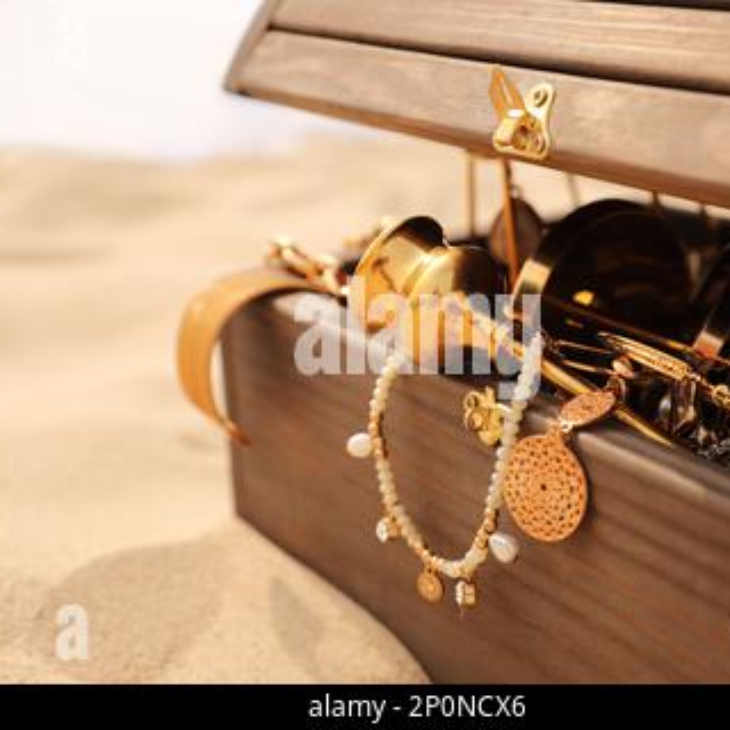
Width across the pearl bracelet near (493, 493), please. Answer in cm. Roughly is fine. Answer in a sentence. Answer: The true width of the pearl bracelet near (493, 493) is 5 centimetres.
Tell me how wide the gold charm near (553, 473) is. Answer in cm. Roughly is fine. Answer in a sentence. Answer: The real-world width of the gold charm near (553, 473) is close to 2 centimetres.
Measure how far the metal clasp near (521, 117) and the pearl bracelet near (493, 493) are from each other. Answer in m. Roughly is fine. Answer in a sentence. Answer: The 3D distance between the metal clasp near (521, 117) and the pearl bracelet near (493, 493) comes to 0.11 metres.
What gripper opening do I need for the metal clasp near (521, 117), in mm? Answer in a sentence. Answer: The real width of the metal clasp near (521, 117) is roughly 17 millimetres.
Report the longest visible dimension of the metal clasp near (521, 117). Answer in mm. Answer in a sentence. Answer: A ruler laid along the metal clasp near (521, 117) would read about 28 millimetres.
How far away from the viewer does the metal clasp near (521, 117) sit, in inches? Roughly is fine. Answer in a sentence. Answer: The metal clasp near (521, 117) lies at roughly 19 inches from the camera.
